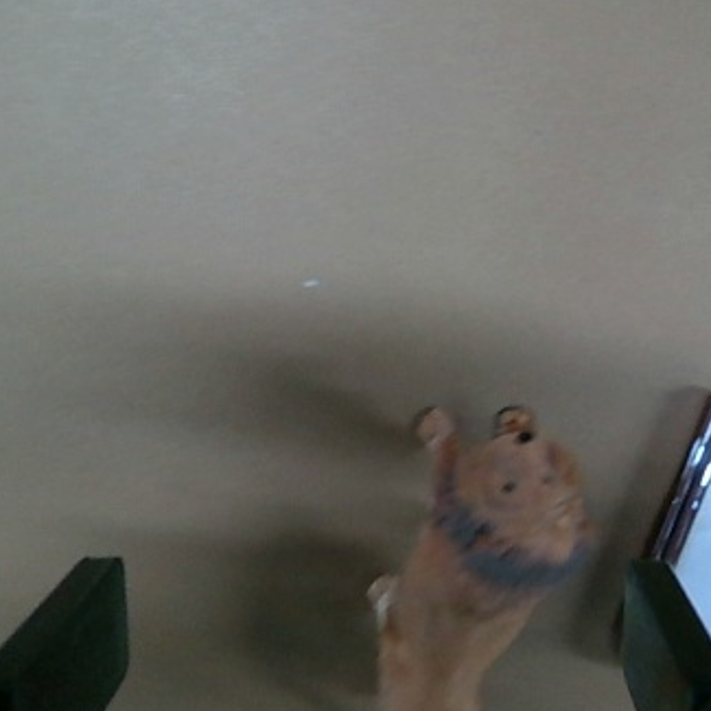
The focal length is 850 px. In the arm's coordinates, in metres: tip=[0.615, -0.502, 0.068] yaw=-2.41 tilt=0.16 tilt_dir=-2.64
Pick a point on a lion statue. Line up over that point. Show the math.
Lion statue: at (480, 576)
Going straight down, the gripper lands at: (352, 444)
Gap right in the picture ≈ 0.021 m
Gap up in the picture ≈ -0.005 m
Picture right, in the arm's axes = (cos(yaw), sin(yaw)) = (cos(-2.41), sin(-2.41)) = (-0.744, -0.668)
Picture up, in the arm's axes = (-sin(yaw), cos(yaw)) = (0.668, -0.744)
Move = gap right * picture right + gap up * picture up = 0.021 * (-0.744, -0.668) + (-0.005) * (0.668, -0.744) = (-0.019, -0.010) m
Target = tip + move = (0.615, -0.502) + (-0.019, -0.010) = (0.596, -0.512) m
Length of the move = sqrt((-0.019)^2 + (-0.010)^2) = 0.021 m
Lined up already (within 0.02 m)? 0.021 >= 0.02, so no
